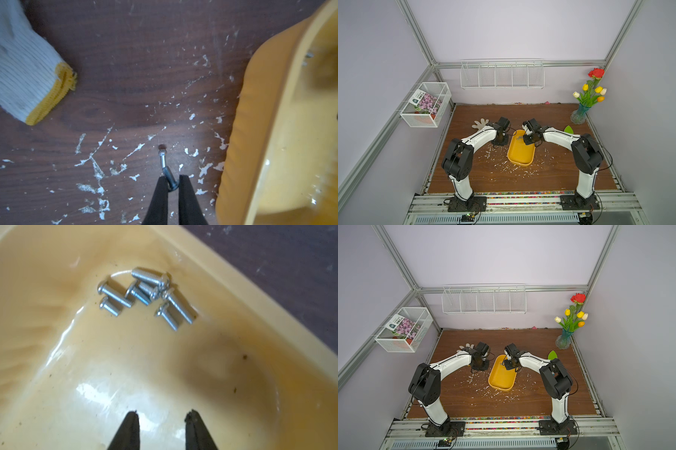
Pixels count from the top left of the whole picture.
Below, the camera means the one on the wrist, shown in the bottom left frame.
sideways and up-down fingertip shift to the screws at (144, 294) (centimetres; positive means left and up): +1, +4
the screws at (144, 294) depth along approach from the jaw tips (centimetres): 5
